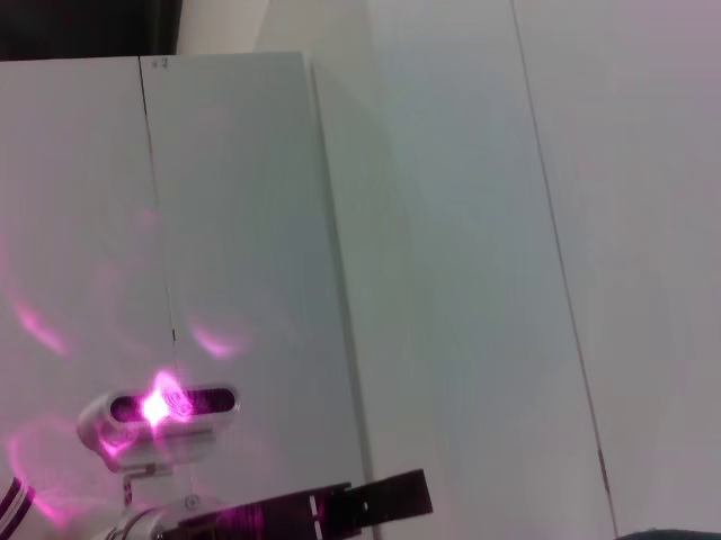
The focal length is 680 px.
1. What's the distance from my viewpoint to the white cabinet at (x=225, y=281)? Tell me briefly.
1.38 m from the camera.
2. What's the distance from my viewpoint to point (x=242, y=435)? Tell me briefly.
Close to 1.34 m.
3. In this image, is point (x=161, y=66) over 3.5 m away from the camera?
no
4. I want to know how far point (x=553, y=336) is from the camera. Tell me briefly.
Approximately 0.77 m.
